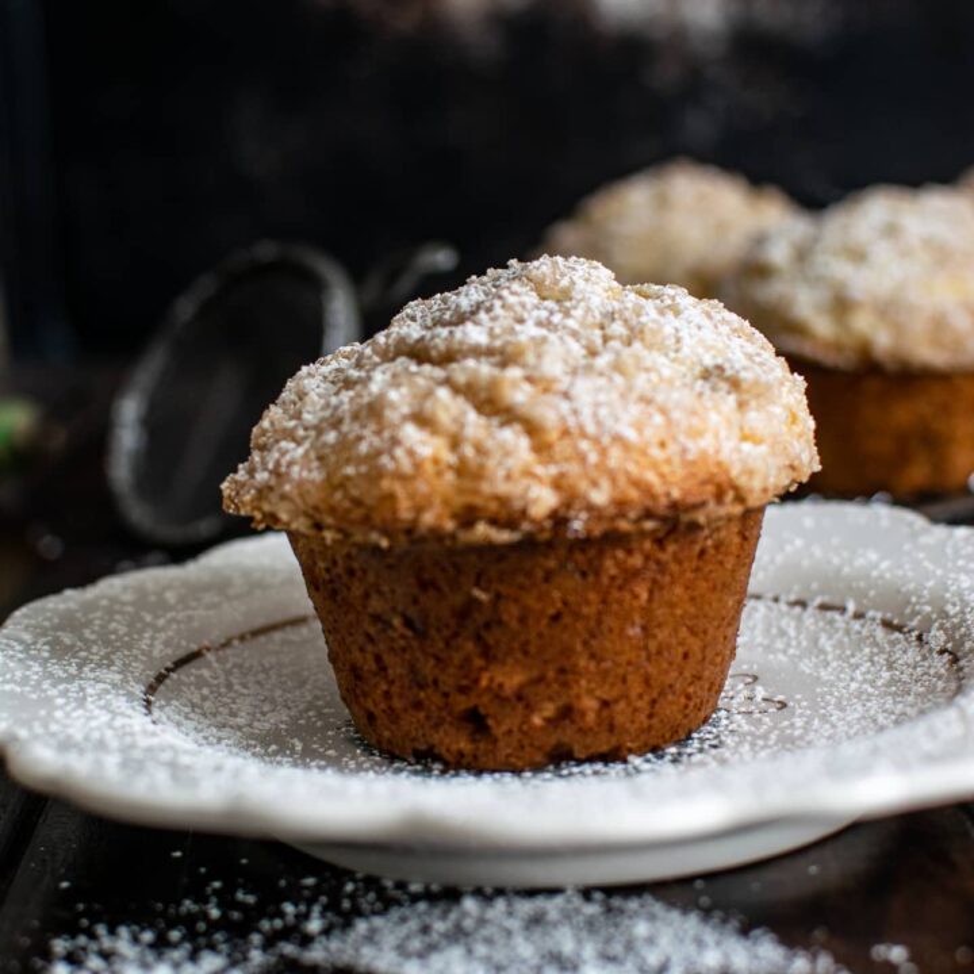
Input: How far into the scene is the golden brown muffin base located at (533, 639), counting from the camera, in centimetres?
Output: Estimated at 29.6 centimetres.
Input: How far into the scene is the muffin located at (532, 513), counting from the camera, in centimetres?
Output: Estimated at 27.9 centimetres.
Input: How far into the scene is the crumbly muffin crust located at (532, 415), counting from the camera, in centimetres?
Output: Estimated at 28.3 centimetres.
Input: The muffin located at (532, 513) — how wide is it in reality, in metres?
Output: Close to 0.067 metres.
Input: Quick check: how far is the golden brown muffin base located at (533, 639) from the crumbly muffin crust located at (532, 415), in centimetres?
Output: It comes to 3.1 centimetres.
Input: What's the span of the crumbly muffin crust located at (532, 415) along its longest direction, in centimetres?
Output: Maybe 6.9 centimetres.
